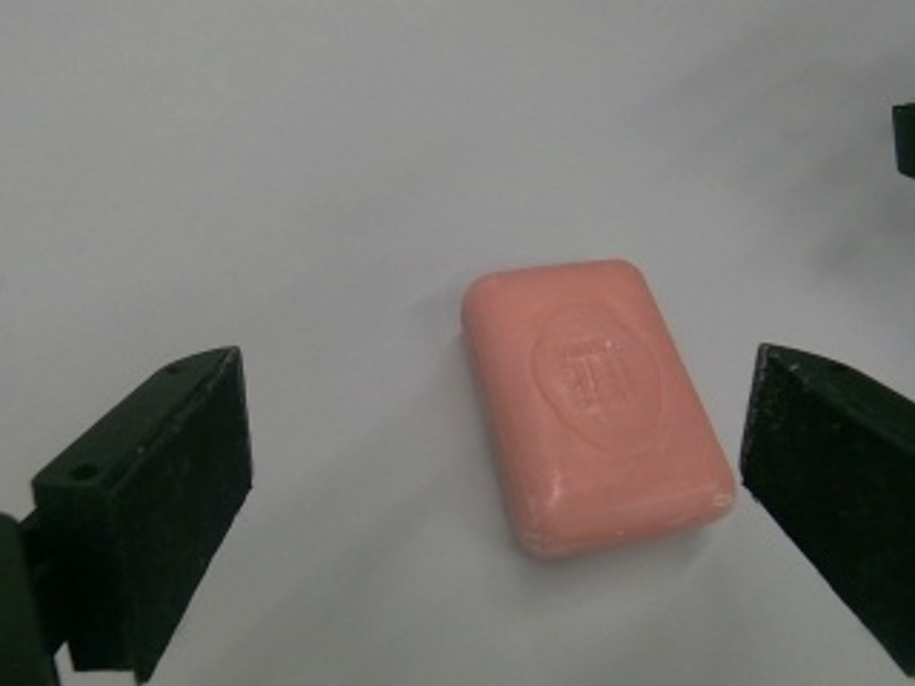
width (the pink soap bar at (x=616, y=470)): 50 mm
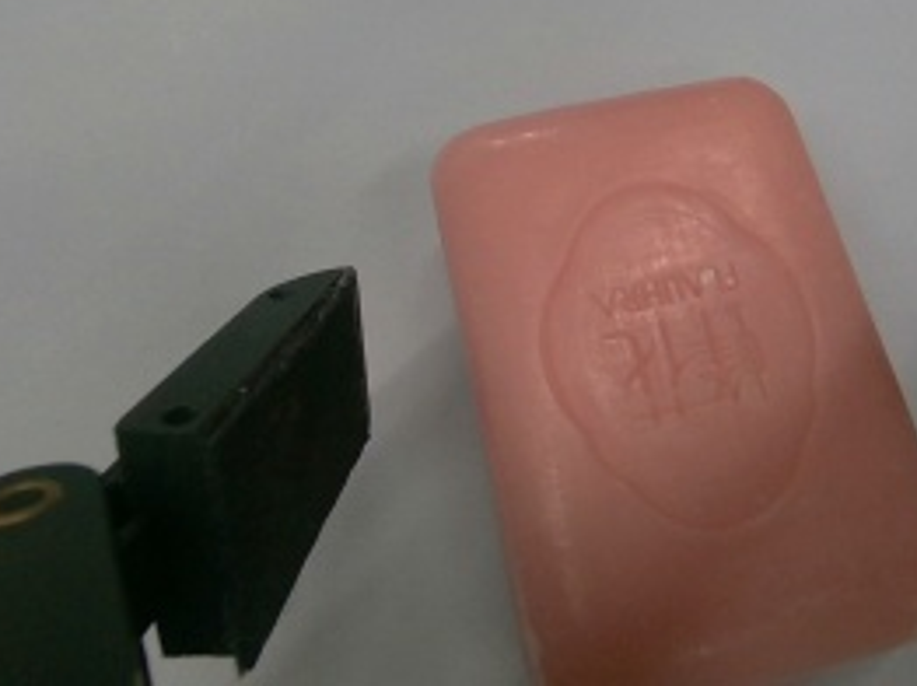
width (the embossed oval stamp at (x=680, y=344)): 35 mm
